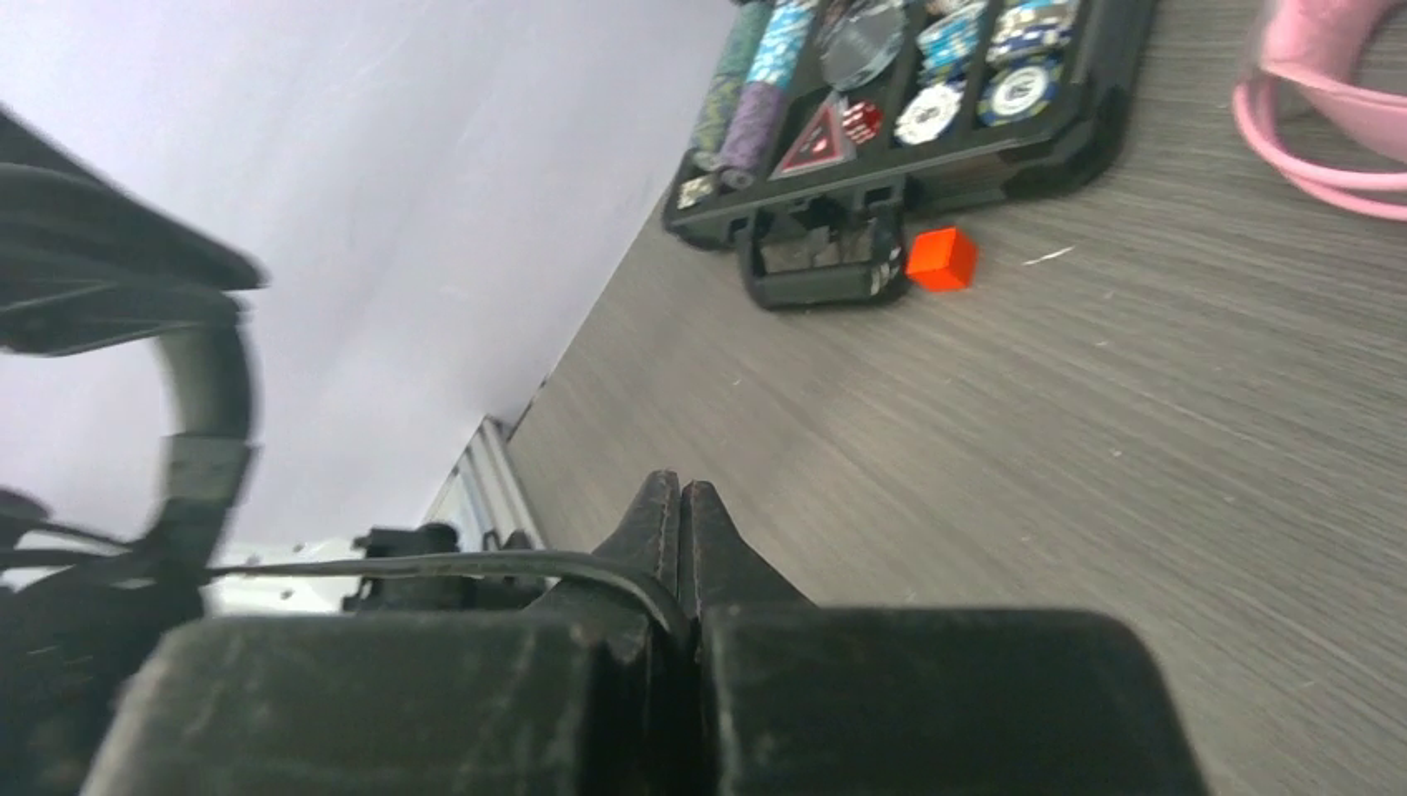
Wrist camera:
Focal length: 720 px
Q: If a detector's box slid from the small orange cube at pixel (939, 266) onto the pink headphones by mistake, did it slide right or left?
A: Right
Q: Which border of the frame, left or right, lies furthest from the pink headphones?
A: Left
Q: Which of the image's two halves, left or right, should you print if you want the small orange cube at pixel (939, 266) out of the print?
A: Left
